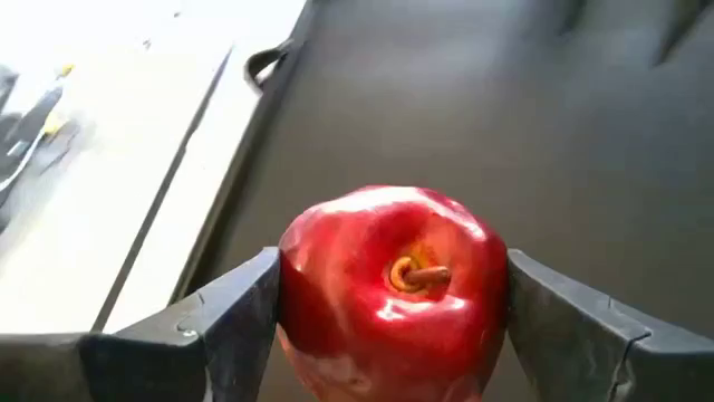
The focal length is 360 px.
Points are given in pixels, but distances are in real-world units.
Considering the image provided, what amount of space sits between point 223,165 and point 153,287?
0.611ft

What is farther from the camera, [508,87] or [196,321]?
[508,87]

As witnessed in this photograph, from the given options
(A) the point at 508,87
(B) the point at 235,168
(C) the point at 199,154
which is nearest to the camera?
(A) the point at 508,87

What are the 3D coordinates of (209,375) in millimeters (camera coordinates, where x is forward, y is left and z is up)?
(64, 27, -31)

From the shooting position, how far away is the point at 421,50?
0.474m

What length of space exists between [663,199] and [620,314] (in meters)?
0.331

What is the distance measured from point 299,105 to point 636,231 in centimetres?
41.3

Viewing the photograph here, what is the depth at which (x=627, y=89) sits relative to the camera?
0.363m

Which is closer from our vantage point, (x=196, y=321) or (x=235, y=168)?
(x=196, y=321)

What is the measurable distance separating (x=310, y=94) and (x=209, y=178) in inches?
7.39

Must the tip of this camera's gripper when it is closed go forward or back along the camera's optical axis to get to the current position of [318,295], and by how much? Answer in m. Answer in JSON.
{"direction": "back", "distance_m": 0.019}

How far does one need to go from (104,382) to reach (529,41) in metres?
0.495

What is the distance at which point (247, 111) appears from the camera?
0.548m

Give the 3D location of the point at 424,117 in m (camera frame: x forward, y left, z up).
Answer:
(0.431, -0.077, 0.104)

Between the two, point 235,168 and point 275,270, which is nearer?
point 275,270

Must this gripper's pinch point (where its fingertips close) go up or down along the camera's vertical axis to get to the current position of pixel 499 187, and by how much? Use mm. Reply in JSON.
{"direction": "up", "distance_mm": 37}

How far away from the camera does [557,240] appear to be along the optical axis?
329 millimetres

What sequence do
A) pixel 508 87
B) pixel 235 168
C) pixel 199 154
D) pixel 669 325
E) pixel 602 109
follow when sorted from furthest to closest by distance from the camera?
pixel 199 154 > pixel 235 168 > pixel 508 87 > pixel 602 109 > pixel 669 325

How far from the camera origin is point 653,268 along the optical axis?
0.974 feet

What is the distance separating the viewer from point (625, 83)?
0.367 meters

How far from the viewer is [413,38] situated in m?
0.487

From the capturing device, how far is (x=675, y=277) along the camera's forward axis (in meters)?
0.290

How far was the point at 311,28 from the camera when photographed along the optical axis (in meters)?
0.567

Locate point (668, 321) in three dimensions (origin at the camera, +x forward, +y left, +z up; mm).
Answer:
(280, -242, -91)

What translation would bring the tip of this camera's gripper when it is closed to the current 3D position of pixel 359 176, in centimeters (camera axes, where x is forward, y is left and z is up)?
(31.7, 1.1, 5.2)

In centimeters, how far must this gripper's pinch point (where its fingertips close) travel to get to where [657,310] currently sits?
29.4

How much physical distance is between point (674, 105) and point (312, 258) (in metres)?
0.415
